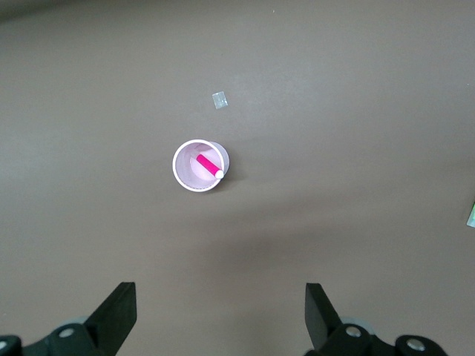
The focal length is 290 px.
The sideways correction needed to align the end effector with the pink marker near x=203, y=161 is 5.7cm to the left.
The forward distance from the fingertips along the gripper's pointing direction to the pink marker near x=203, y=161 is 37.6cm.
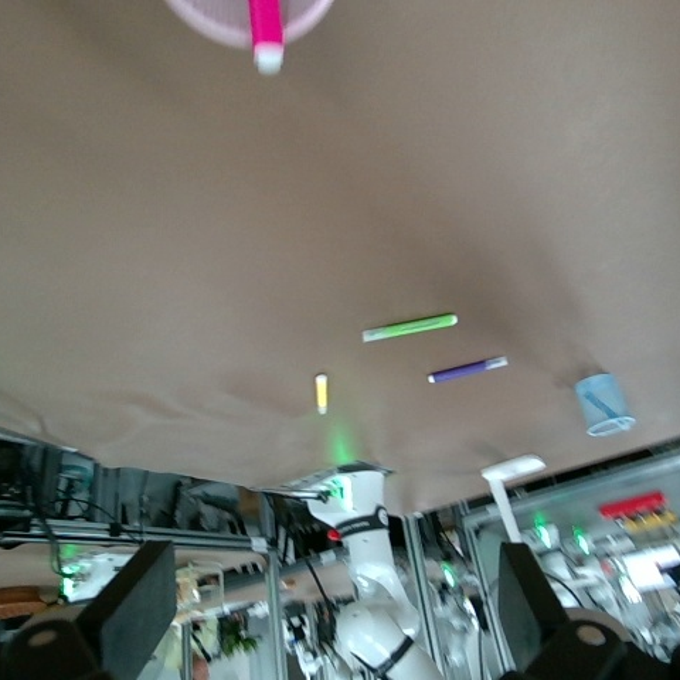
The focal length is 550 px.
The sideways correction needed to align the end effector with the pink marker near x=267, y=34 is 4.4cm to the left.
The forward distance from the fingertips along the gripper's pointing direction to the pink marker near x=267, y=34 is 12.8cm.
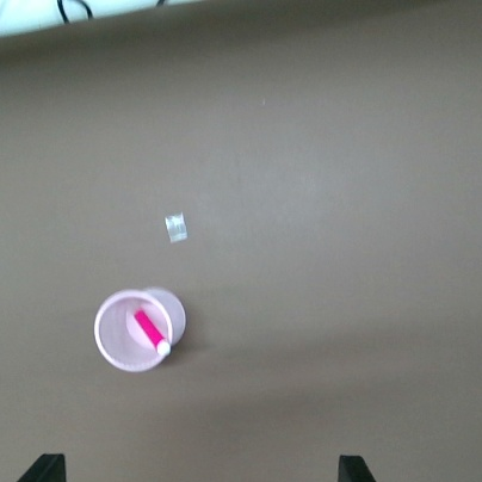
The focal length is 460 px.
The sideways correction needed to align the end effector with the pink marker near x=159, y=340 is 7.5cm to the left.
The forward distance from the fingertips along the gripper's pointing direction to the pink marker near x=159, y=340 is 36.7cm.
